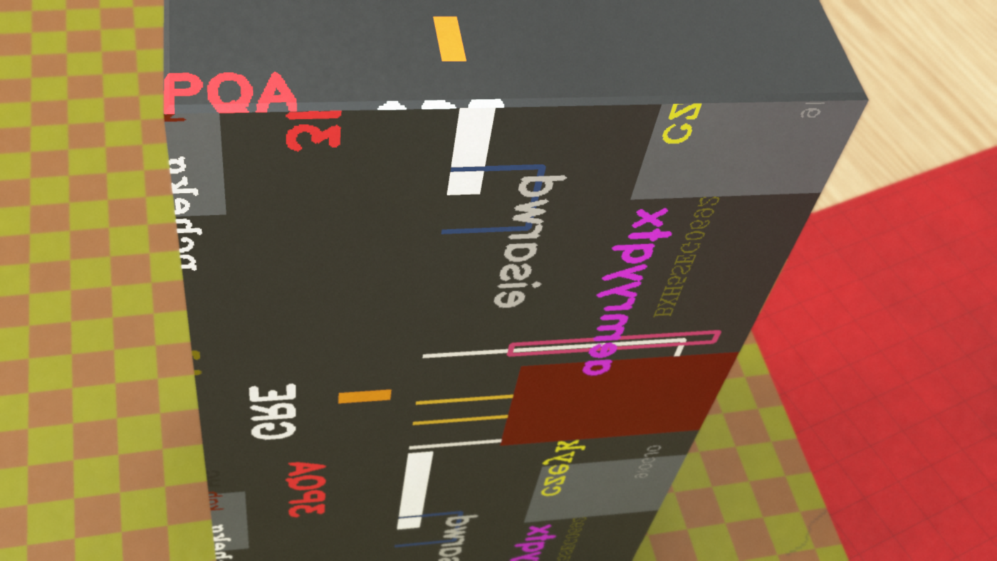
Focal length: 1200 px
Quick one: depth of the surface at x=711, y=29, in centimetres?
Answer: around 17.4 centimeters
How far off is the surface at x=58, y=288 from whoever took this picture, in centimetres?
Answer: around 33.2 centimeters
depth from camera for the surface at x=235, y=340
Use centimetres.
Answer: around 19.1 centimeters
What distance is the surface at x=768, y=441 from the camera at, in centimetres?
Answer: around 33.2 centimeters
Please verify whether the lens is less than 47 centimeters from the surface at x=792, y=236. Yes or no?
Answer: yes
